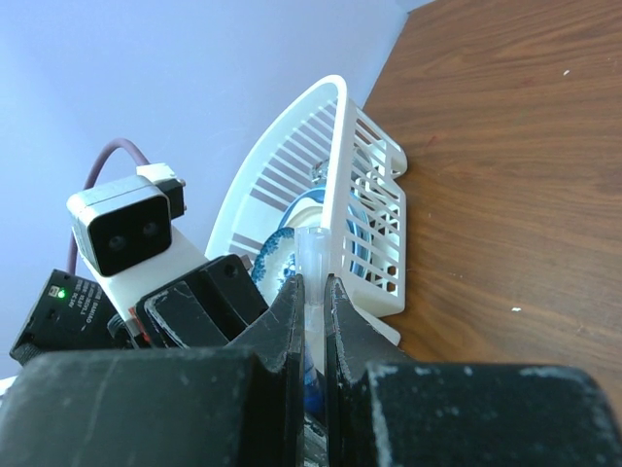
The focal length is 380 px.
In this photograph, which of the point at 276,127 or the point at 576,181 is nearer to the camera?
the point at 576,181

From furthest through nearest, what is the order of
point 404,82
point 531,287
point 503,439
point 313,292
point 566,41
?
point 404,82 > point 566,41 > point 531,287 > point 313,292 > point 503,439

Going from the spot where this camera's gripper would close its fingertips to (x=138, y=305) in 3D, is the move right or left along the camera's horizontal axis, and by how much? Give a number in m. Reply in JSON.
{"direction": "left", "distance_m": 0.088}

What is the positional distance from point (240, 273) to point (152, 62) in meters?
0.534

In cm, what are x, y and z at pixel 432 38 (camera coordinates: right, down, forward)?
(19.8, -34.8, 65.7)

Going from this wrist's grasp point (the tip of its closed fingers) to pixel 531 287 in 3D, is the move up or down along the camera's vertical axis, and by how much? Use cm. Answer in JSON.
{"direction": "down", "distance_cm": 2.7}

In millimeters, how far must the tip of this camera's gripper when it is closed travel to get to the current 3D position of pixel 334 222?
233

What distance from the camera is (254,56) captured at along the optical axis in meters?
0.670

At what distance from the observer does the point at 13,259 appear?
0.570 m

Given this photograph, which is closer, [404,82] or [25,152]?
[25,152]

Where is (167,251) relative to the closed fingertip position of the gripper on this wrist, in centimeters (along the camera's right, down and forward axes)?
(-8.5, -1.1, 6.9)

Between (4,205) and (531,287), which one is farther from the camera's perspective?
(4,205)

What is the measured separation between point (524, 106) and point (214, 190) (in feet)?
1.647

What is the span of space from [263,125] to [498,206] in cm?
45.0

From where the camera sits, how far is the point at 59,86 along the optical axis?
55.1 centimetres

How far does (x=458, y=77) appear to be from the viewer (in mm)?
563

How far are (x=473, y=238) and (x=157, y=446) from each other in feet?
1.451

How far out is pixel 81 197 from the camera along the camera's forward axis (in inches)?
7.11

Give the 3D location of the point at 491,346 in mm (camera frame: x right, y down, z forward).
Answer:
(166, 103, 366)

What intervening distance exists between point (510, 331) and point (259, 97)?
55.8cm

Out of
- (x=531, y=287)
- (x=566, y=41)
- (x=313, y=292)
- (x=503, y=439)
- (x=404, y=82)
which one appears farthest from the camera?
(x=404, y=82)

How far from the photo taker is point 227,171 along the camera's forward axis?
697 millimetres

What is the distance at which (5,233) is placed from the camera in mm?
557

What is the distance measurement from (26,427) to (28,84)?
675 mm

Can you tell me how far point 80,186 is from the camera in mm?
591

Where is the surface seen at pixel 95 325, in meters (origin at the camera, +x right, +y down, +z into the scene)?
(-0.140, 0.054, 0.238)

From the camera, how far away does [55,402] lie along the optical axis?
0.031 m
